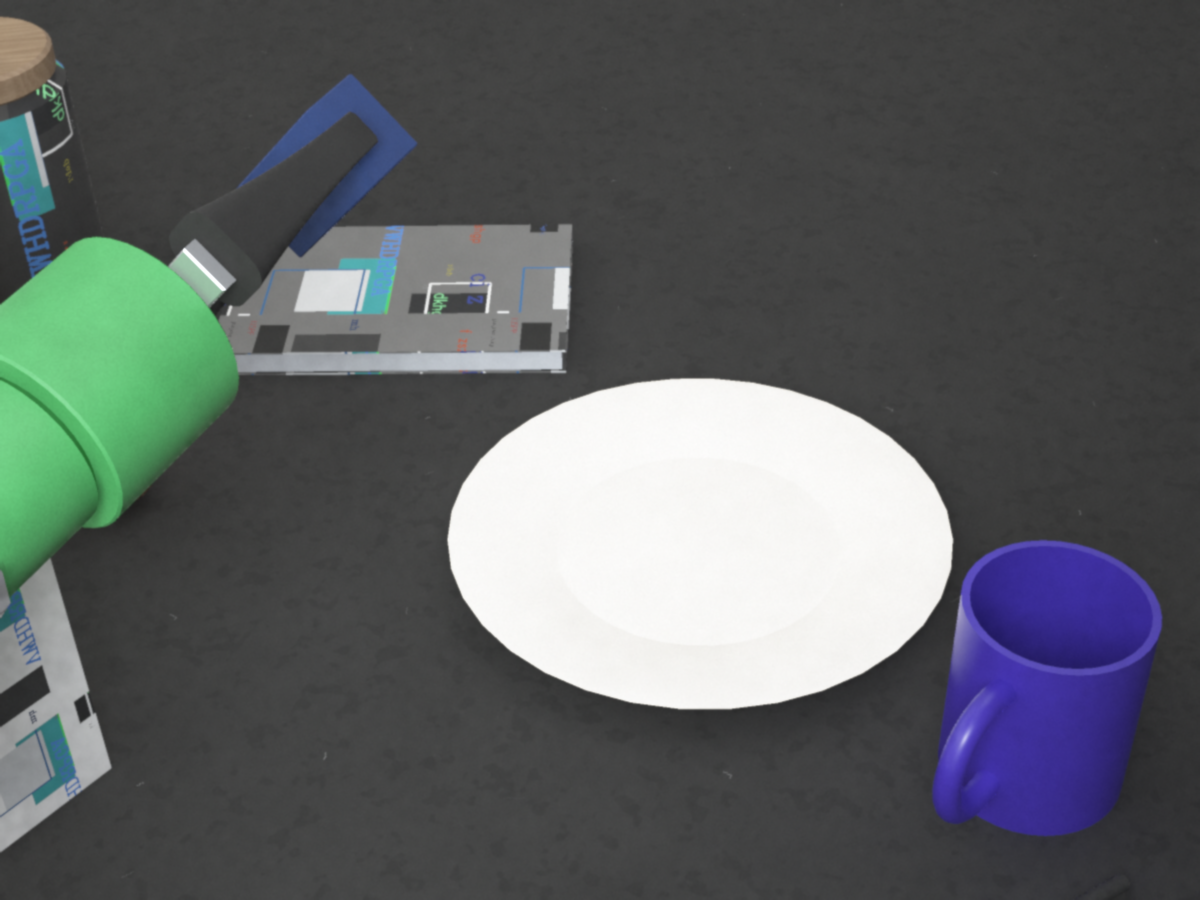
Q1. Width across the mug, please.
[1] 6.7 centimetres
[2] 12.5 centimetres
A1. 1

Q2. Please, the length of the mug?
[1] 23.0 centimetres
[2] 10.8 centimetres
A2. 2

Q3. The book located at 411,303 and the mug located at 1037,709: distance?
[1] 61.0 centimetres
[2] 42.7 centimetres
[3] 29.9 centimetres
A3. 2

